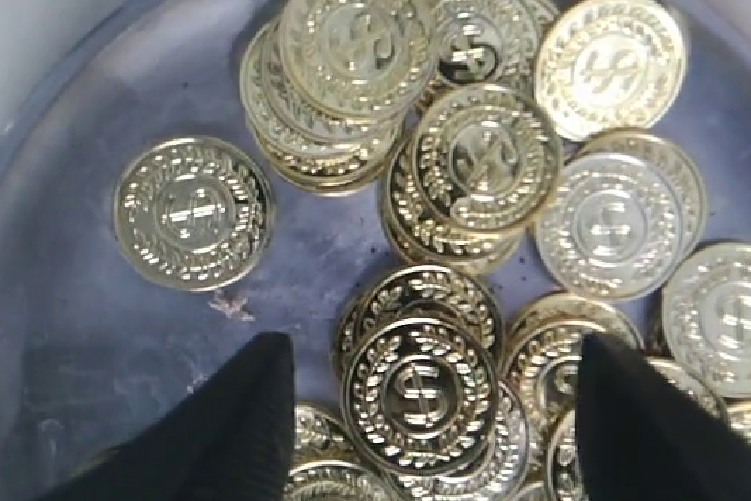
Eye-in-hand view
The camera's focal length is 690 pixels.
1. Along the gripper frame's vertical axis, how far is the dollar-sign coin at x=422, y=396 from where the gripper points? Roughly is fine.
The up/down move of the end effector in its own frame that lines it up with the dollar-sign coin at x=422, y=396 is 2 centimetres down.
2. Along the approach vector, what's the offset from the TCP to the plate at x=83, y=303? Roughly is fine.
Looking down the gripper's axis, the fingertips are behind the plate at x=83, y=303 by 3 centimetres.
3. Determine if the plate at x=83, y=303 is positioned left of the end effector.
Yes.
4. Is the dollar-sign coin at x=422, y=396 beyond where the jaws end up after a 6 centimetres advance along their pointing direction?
No.
